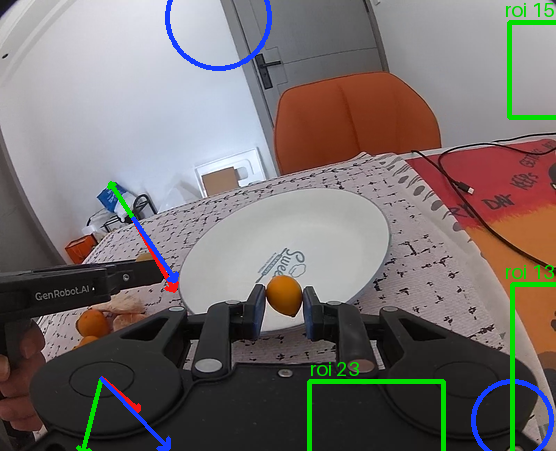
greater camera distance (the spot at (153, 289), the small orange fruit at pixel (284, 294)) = The spot at (153, 289)
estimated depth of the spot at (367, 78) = 26in
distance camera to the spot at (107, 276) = 5in
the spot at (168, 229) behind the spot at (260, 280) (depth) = 7in
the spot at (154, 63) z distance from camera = 51in
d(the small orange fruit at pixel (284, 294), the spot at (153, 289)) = 9in
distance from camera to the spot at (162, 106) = 58in
